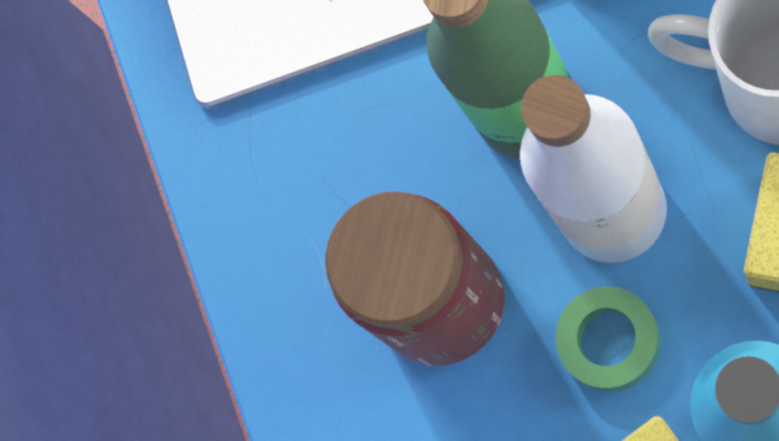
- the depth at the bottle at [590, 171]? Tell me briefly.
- The depth is 1102 mm.
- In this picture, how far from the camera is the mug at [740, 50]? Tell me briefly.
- Roughly 1268 mm from the viewpoint.
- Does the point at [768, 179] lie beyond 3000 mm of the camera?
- No
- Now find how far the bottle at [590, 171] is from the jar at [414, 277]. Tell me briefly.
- Looks like 108 mm.
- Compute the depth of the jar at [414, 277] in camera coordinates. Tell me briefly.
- That's 1146 mm.
